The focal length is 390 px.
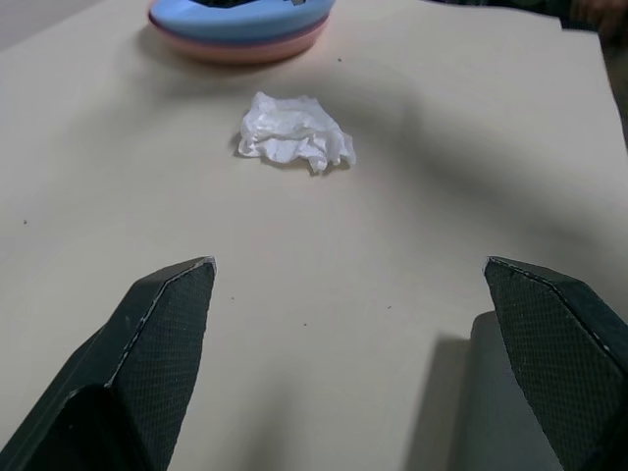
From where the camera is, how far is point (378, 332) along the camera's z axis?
19.4 cm

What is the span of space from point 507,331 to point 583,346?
2.7 cm

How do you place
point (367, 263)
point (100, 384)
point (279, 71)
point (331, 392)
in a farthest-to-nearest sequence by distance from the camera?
point (279, 71)
point (367, 263)
point (331, 392)
point (100, 384)

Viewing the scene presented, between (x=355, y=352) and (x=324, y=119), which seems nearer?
(x=355, y=352)

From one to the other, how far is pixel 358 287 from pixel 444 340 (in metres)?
0.052

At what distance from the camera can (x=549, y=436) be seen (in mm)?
73

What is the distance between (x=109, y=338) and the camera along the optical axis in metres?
0.062

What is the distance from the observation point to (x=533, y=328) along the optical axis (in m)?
0.079

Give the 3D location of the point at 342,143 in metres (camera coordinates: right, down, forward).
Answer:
(0.021, -0.066, 0.274)

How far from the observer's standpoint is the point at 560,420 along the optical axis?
6.9 centimetres

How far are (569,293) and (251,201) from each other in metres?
0.208

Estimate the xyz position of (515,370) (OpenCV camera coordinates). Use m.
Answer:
(0.046, 0.030, 0.087)

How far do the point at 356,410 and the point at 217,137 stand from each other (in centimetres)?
22.6

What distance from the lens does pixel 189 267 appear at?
87 mm

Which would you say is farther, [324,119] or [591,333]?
[324,119]

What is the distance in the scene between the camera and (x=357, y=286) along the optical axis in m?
0.212

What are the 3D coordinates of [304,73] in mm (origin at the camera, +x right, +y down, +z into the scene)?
(-9, -159, 373)

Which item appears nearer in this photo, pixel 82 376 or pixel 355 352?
pixel 82 376

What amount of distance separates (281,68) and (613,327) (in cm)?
37.5

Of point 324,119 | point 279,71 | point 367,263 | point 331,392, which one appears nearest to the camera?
point 331,392

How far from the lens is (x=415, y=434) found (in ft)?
0.535

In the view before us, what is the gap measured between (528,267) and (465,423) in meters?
0.086

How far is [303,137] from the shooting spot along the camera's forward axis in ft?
0.938
